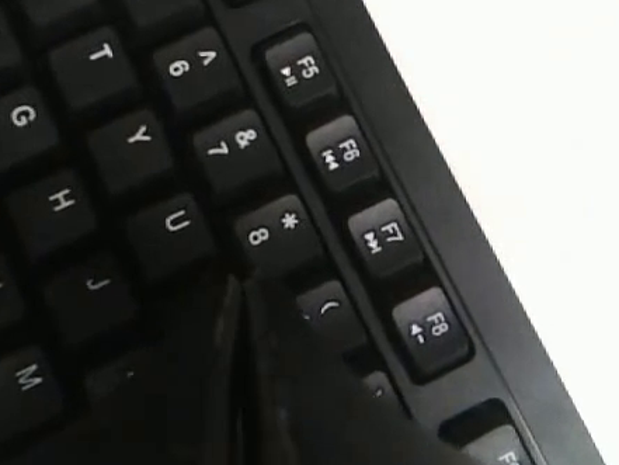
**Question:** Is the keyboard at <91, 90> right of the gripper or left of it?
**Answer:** Left.

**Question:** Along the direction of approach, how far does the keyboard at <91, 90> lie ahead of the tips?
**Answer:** Roughly 3.6 centimetres.

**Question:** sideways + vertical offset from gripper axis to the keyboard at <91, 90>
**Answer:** Left: 3.0 centimetres, then up: 3.9 centimetres.

